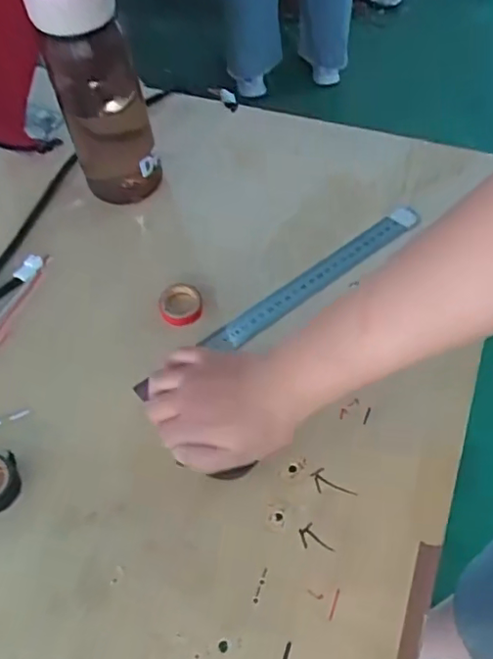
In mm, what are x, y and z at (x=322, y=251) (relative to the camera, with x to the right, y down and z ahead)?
(75, -75, 577)

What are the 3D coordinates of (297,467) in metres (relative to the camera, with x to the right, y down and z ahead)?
(0.040, 0.107, 0.440)

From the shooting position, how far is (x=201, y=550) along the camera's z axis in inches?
16.16

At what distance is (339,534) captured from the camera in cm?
40.8

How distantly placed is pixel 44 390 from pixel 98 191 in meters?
0.226

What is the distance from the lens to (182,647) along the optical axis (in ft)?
1.223

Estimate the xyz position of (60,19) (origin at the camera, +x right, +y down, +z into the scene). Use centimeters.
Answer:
(-14.4, -24.0, 49.2)

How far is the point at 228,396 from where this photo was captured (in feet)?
1.322

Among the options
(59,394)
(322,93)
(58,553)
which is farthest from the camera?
(322,93)

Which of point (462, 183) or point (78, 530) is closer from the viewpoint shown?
point (78, 530)

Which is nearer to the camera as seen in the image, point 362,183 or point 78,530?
point 78,530

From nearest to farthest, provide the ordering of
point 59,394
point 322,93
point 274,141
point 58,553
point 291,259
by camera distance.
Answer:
point 58,553
point 59,394
point 291,259
point 274,141
point 322,93

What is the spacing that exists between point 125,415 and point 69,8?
1.045 feet

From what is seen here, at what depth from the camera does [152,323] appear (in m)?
0.559

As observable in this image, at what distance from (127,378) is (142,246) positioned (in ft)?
0.504

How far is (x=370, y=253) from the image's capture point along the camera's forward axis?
563mm

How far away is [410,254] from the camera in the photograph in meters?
0.358

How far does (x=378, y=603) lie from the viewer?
0.377 m

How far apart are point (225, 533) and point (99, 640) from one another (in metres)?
0.109

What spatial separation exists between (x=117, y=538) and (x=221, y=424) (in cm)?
11.7

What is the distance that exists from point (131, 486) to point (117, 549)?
4.9 cm

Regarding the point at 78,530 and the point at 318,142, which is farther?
the point at 318,142

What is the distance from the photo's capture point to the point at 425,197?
2.011 feet
